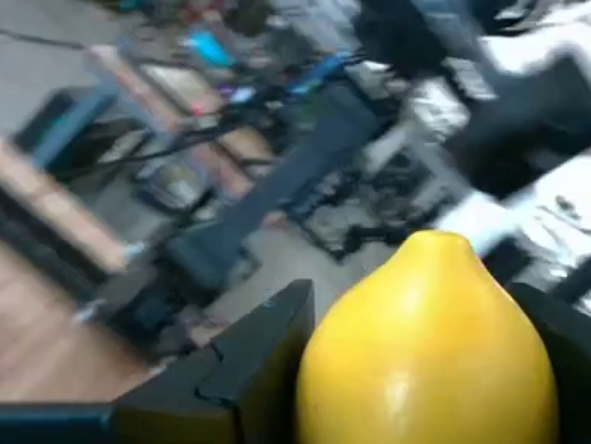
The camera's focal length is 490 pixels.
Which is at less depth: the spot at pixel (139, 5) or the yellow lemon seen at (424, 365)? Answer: The yellow lemon seen at (424, 365).
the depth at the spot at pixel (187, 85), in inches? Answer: 78.1 in.
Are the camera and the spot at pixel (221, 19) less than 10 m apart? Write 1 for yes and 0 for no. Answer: 1
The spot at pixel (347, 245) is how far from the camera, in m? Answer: 1.758 m.
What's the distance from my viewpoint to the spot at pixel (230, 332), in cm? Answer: 8.2 cm.
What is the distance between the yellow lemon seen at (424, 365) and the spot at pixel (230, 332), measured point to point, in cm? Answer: 3.2 cm.
